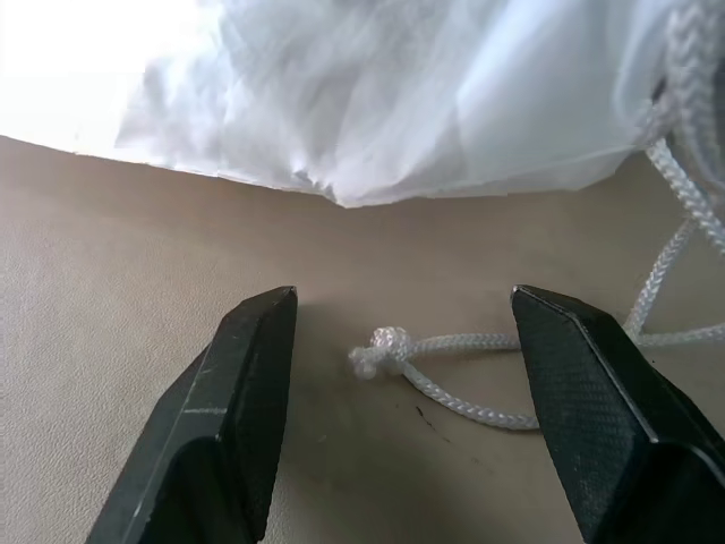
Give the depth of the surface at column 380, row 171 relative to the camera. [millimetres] 84 mm
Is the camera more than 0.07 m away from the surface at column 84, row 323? yep
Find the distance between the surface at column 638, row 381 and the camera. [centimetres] 6.4 cm
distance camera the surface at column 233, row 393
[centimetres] 6.2 cm
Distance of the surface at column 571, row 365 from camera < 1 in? nope
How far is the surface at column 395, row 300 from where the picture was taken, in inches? 4.3 in
